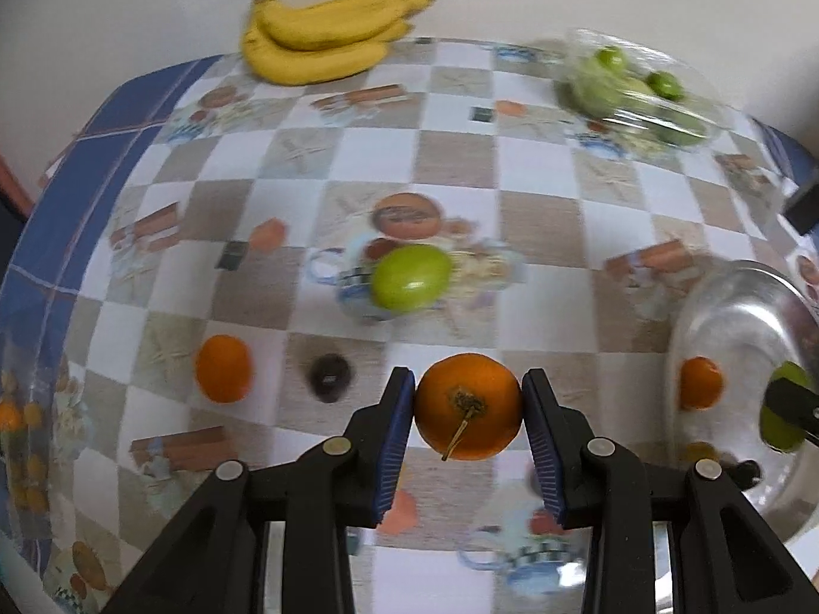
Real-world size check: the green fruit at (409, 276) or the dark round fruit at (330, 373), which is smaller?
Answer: The dark round fruit.
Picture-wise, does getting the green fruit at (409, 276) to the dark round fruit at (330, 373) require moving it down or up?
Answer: Down.
